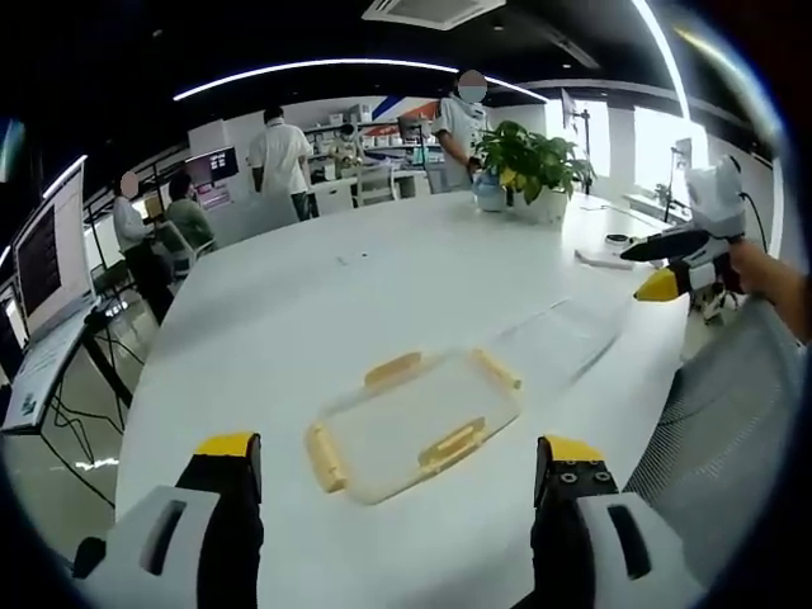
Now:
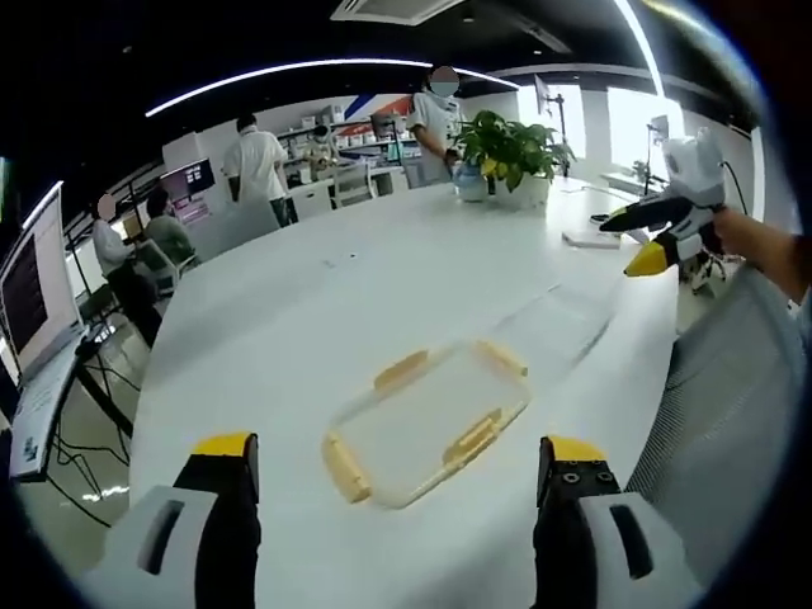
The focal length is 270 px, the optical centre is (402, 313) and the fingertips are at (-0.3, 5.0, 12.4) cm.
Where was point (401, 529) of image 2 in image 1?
[375, 526]
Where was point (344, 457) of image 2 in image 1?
[325, 447]
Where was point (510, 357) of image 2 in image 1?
[503, 369]
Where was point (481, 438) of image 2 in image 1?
[461, 445]
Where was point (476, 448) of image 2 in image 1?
[455, 454]
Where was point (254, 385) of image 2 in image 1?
[255, 372]
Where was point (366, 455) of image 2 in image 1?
[348, 448]
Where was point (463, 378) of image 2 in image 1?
[457, 384]
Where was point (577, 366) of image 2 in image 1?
[575, 382]
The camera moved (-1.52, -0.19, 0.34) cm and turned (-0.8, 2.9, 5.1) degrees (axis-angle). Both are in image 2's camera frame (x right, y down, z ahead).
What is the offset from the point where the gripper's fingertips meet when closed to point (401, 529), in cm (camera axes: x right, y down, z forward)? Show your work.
Same point in image 1: (375, 526)
Lens distortion: too large to triangulate
Estimated depth ≈ 14.7 cm
Right of the camera ≈ -0.1 cm
Down from the camera ≈ 15.5 cm
From the fingertips = (right, down, depth) - fingertips = (-0.1, 15.5, 14.7) - (-0.3, 5.0, 12.4) = (0.2, 10.5, 2.3) cm
Would the fingertips close on that exact spot? no
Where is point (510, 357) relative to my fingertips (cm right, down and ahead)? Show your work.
Same point in image 1: (503, 369)
Lens distortion: too large to triangulate
Estimated depth ≈ 25.3 cm
Right of the camera ≈ 10.8 cm
Down from the camera ≈ 4.4 cm
From the fingertips = (right, down, depth) - fingertips = (10.8, 4.4, 25.3) - (-0.3, 5.0, 12.4) = (11.1, -0.6, 12.9) cm
Would the fingertips close on that exact spot? no
